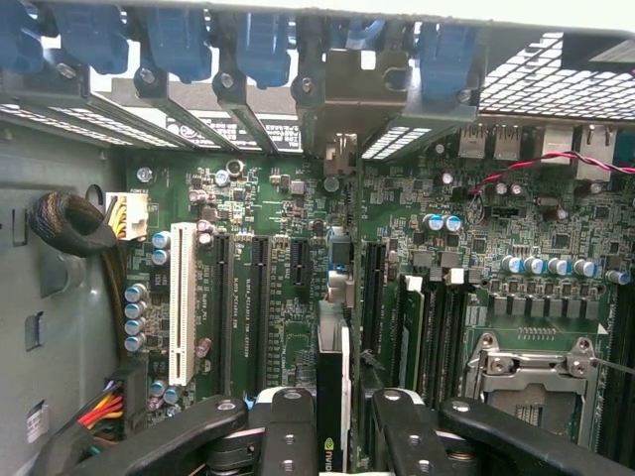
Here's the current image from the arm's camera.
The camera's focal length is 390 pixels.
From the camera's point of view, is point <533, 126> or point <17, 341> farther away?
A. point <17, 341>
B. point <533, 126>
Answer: B
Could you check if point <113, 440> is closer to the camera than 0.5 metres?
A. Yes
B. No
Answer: A
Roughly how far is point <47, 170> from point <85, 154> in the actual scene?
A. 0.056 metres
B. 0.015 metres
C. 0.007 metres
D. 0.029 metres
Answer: D
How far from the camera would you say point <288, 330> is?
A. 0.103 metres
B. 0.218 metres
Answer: B
